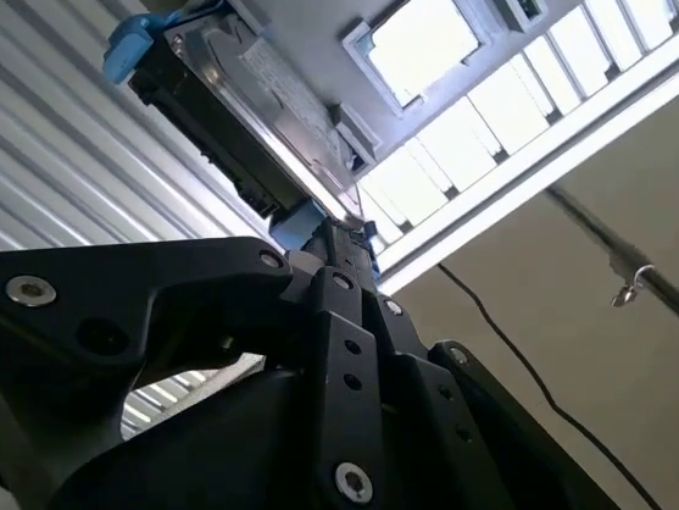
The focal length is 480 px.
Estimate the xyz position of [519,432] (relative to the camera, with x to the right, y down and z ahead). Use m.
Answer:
(0.035, 0.035, 0.093)

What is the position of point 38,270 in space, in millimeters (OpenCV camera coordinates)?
(-46, 2, 71)

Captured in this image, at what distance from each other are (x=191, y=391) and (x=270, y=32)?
30.9cm

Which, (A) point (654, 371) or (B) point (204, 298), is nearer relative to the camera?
(B) point (204, 298)

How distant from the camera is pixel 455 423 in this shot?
0.269ft

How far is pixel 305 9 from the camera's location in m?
0.270

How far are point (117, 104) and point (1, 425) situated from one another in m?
0.279

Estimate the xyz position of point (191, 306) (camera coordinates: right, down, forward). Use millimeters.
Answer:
(-28, 10, 90)

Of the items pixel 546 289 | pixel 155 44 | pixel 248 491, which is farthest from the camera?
pixel 546 289

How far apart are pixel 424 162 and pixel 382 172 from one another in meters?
0.029

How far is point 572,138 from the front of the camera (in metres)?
0.327

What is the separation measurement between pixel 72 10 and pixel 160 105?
6.93 inches

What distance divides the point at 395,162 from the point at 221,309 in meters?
0.249

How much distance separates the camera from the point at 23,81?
0.944 feet

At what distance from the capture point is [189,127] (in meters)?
0.156

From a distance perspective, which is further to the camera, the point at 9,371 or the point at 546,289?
the point at 546,289

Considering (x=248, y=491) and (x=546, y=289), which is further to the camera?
(x=546, y=289)

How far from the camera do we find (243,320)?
101 millimetres

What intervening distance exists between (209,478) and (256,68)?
0.560ft

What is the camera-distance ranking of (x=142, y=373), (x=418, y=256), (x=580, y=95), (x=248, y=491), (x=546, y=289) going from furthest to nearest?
(x=546, y=289) → (x=418, y=256) → (x=580, y=95) → (x=142, y=373) → (x=248, y=491)

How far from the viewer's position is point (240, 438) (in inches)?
2.67

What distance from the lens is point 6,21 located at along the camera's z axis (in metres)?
0.271

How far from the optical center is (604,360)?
1.244m
